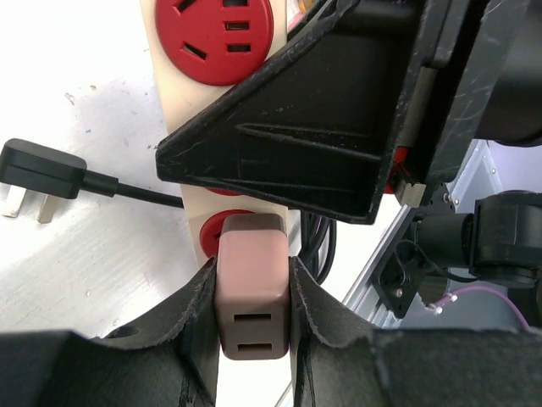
In terms of distance to the camera, which is greater: the surface at 234,147 or the surface at 41,273?
The surface at 41,273 is further.

In terms of distance to the camera, which is greater: the surface at 180,276 or the surface at 410,350?
The surface at 180,276 is further.

In terms of distance to the camera, which is greater: the surface at 227,344 or the surface at 71,257?
The surface at 71,257 is further.

Distance, the surface at 227,344 to the surface at 41,273?
~12.7 cm

I need the actual distance from the surface at 180,276 to the surface at 71,257, not the on-screen one.
About 6.7 cm apart.

Estimate the camera's range to the surface at 217,278.
That's 11.3 cm.

what's the real distance the surface at 410,350 to the surface at 217,278
~8.8 cm

